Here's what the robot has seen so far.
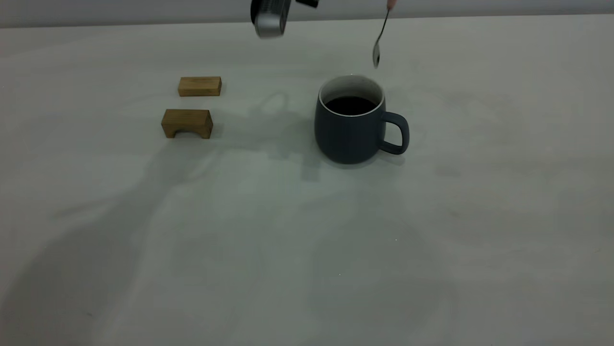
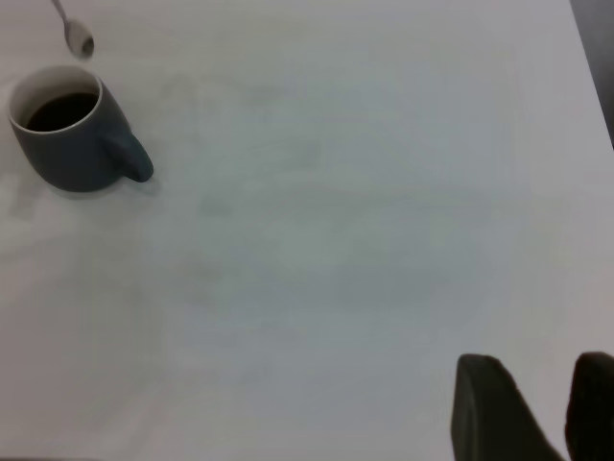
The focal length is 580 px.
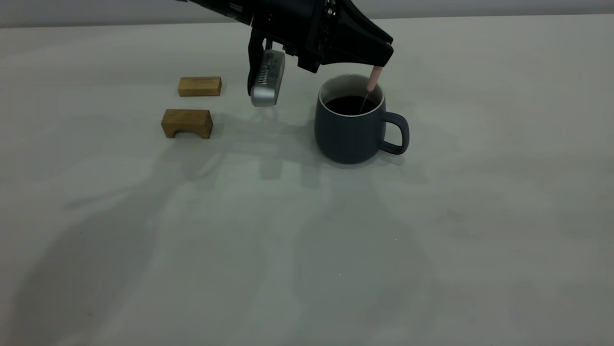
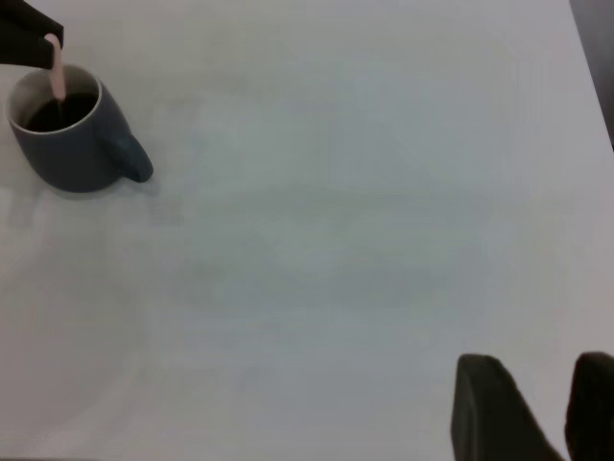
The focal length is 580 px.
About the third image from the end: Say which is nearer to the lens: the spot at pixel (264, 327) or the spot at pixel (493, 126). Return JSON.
{"estimate": "spot at pixel (264, 327)"}

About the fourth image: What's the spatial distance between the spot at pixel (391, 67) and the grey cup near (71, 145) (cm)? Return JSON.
{"estimate_cm": 35.3}

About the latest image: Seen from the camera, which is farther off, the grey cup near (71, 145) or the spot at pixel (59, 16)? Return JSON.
{"estimate": "spot at pixel (59, 16)"}

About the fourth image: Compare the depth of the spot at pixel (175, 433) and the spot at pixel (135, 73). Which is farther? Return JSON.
{"estimate": "spot at pixel (135, 73)"}

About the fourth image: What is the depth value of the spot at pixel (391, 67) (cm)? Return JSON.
{"estimate_cm": 65.9}

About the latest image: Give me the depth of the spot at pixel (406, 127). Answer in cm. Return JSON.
{"estimate_cm": 61.6}

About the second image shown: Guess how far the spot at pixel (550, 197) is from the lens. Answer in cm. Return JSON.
{"estimate_cm": 57.7}

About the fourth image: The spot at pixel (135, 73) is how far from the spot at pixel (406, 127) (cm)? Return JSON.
{"estimate_cm": 30.1}

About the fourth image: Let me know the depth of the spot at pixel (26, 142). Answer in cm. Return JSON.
{"estimate_cm": 51.0}

